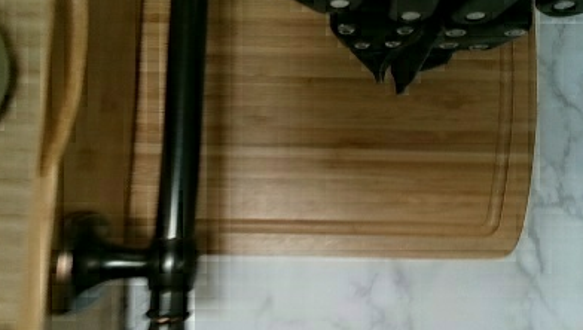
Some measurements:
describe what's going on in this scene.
a wooden board with rounded corners and a groove near its edge lies on a white, grey-veined surface. a shiny dark metal bar with a round mount runs up the left side, next to some more wood. black pointed gripper fingers with metal fasteners reach in from the top.
Measure the spot at pixel 110,124 to the grooved cutting board at pixel 338,159, straight line. No need to be exact.
The distance is about 15 centimetres.
Is the spot at pixel 435,228 out past 20 centimetres from the camera?
yes
how far away is the spot at pixel 45,198 from the camera in this shot
No need to be exact.
Depth: 23 centimetres.
Compare the depth of the handle at pixel 182,122 and the grooved cutting board at pixel 338,159; which is closer to the camera?
It's the handle.
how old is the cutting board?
i can't tell how old it is just from the photo.
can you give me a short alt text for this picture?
a wooden cutting board on a white marble-look surface, with a dark metal bar in front and black gripper fingers at the top.
